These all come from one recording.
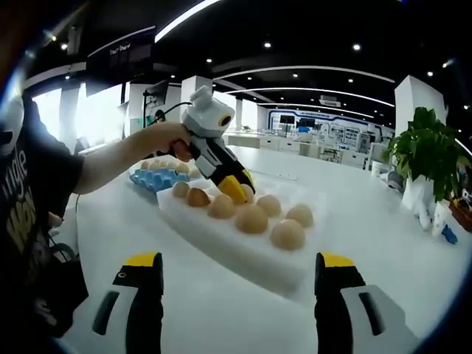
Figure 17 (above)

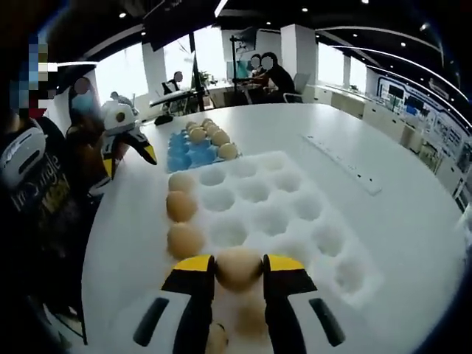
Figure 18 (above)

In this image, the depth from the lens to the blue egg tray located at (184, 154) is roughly 0.33 m.
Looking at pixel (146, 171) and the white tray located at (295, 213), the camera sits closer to the white tray located at (295, 213).
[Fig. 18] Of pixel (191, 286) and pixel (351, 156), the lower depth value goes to pixel (191, 286).
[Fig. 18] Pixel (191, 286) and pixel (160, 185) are 0.27 m apart.
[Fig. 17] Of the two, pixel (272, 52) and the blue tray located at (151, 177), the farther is pixel (272, 52).
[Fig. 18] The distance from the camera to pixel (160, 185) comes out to 0.30 m.
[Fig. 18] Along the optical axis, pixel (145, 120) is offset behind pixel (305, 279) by 3.71 m.
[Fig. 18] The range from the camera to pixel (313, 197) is 0.20 m.
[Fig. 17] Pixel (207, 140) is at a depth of 0.27 m.
